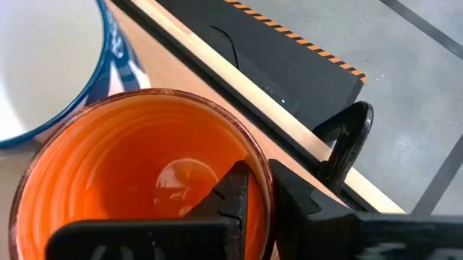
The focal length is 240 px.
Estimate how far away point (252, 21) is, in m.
1.08
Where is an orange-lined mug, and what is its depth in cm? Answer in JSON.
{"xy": [135, 159], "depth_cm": 12.2}
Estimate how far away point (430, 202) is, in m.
1.04
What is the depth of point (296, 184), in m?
0.08
